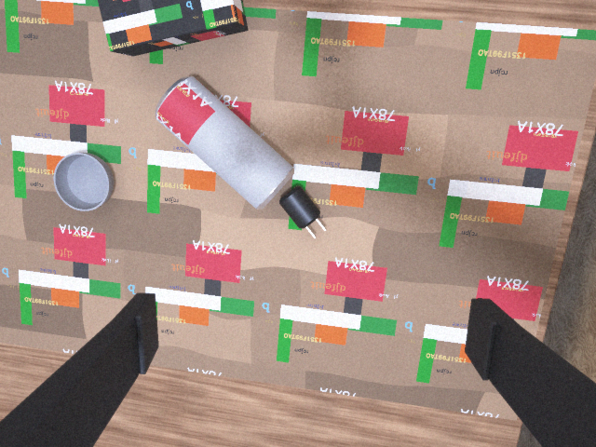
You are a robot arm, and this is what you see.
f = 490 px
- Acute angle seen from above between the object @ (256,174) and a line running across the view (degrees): 42°
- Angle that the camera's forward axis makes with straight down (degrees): 15°
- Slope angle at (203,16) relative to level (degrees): 0°
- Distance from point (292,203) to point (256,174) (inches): 2.0 in
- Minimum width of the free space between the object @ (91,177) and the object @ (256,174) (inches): 3.1 in
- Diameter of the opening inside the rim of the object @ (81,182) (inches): 2.2 in
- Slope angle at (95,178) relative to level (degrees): 0°
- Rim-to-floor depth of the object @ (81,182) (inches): 0.7 in
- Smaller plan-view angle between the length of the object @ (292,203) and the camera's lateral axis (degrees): 52°
